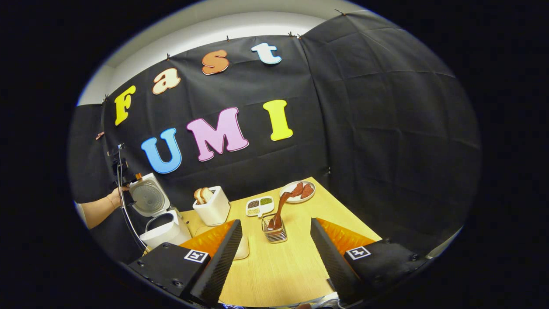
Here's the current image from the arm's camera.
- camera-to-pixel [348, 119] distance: 0.82 m
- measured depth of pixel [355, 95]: 0.69 m
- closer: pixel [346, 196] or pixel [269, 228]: Pixel [269, 228]
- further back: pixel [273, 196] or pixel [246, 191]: Pixel [246, 191]
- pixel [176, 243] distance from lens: 0.36 m
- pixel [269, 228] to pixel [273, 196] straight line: 0.34 m
